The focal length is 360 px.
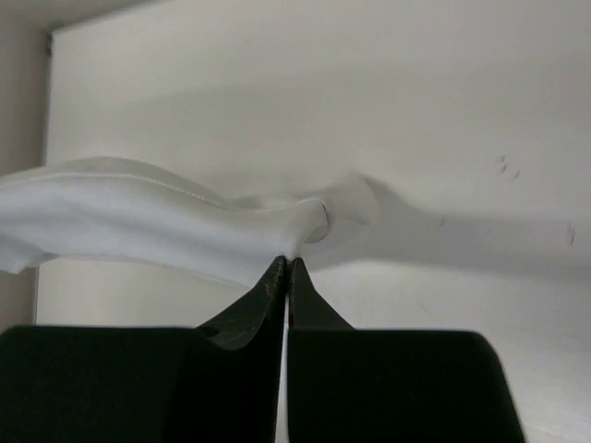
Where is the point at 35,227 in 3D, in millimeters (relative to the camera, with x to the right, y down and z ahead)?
(-188, 6, 251)

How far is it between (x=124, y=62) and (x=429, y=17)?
505 mm

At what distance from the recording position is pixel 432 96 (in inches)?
15.86

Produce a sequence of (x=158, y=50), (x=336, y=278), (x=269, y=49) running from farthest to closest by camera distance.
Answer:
(x=158, y=50) → (x=269, y=49) → (x=336, y=278)

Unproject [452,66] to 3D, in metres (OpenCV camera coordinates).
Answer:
(0.164, -0.167, 0.394)

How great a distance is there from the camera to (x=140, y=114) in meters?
0.60

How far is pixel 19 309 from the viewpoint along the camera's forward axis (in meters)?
0.73

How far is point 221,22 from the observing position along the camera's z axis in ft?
1.75

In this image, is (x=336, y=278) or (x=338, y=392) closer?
(x=338, y=392)

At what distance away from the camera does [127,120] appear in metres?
0.61

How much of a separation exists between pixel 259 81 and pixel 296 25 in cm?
8.8

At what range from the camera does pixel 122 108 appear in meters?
0.62

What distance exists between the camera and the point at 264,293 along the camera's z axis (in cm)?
10.3

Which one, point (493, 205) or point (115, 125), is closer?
point (493, 205)

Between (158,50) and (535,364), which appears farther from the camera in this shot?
(158,50)

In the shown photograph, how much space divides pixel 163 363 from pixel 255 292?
74 millimetres

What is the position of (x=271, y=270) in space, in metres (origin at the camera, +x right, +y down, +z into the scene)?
(-0.011, 0.018, 0.127)

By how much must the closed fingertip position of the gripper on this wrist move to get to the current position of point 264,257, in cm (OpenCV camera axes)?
(-1.1, -0.3, 0.5)

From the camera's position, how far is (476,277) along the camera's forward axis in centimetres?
38.0

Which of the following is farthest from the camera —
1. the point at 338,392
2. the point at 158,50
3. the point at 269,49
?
the point at 158,50

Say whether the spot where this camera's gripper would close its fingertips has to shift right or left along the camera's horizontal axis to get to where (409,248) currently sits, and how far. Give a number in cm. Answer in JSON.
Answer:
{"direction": "right", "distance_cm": 12.5}

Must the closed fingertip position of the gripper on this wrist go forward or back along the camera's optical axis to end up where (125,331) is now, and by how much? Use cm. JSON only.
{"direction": "back", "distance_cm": 11.6}

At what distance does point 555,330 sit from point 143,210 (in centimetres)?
38.3

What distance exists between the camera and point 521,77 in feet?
1.20

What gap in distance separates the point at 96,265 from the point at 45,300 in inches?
6.64

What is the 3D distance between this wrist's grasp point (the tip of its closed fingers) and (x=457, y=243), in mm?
294

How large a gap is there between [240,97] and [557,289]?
1.464 feet
